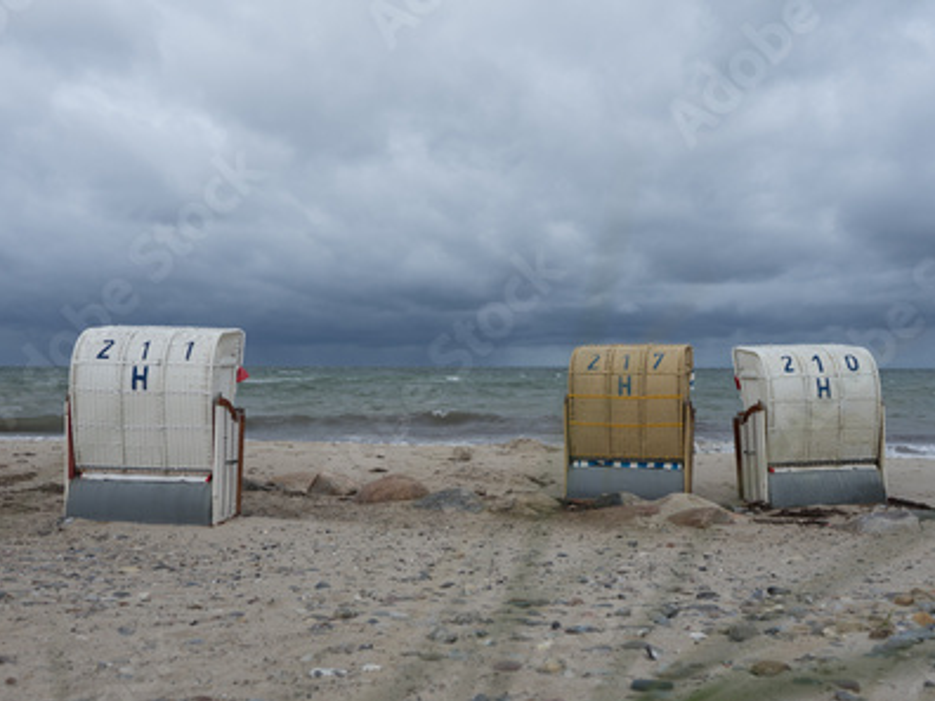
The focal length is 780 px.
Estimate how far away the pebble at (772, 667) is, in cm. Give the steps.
Edges: (749, 668), (790, 668)
Physical size ~ 22.9 cm
Apparent size = 790 - 749 = 41 px
Depth = focal length * physical size / apparent size = 780 * 22.9 / 41 = 435.7 cm
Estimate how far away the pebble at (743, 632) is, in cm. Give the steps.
Edges: (726, 638), (756, 625)
Physical size ~ 21.3 cm
Apparent size = sqrt((756 - 726)**2 + (638 - 625)**2) = 33 px
Depth = focal length * physical size / apparent size = 780 * 21.3 / 33 = 503.5 cm
